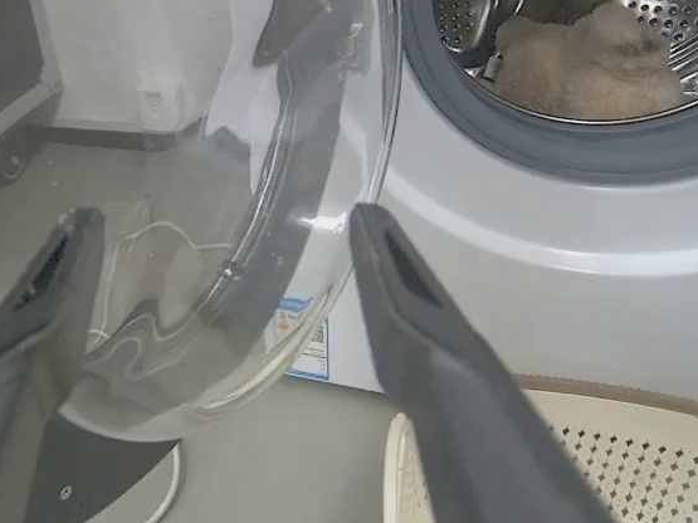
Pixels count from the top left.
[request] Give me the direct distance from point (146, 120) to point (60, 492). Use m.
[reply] roughly 0.207 m
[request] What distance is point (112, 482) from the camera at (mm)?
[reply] About 353 mm from the camera.
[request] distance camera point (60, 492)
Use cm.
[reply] Somewhere near 31.6 cm.
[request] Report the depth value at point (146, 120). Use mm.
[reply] Maybe 240 mm.
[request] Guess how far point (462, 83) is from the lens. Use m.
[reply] Maybe 0.513 m.
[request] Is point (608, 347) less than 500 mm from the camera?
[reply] No.
